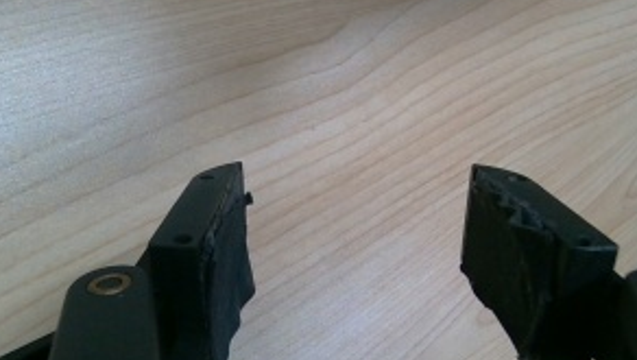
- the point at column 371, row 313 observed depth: 17.0 cm
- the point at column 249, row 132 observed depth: 15.3 cm
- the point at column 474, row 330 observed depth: 19.4 cm
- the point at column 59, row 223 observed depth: 12.4 cm
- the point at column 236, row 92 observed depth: 15.1 cm
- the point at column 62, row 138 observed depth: 12.6 cm
